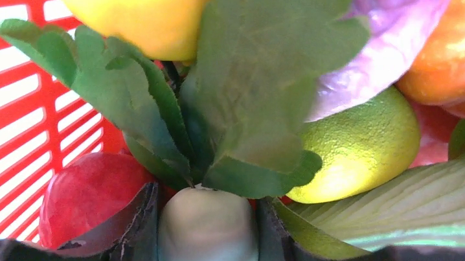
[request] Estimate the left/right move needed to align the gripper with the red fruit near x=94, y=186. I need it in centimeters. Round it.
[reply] left: 6 cm
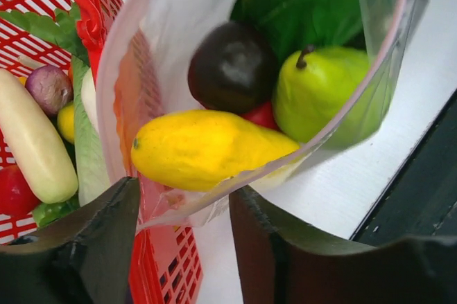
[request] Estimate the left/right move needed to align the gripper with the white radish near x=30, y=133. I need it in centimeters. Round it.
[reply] left: 20 cm
